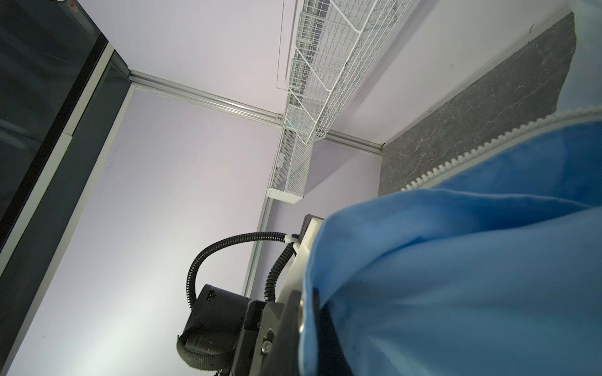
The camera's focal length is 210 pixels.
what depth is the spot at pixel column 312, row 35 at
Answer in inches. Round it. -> The spot at pixel column 312, row 35 sits about 18 in away.
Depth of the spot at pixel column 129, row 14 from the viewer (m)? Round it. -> The depth is 0.52 m.
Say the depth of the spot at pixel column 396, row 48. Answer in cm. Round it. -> The depth is 46 cm.
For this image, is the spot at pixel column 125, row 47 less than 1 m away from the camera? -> yes
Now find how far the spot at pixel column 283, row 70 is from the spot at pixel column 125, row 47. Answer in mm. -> 493 mm or so.
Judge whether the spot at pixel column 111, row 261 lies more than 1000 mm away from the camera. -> no
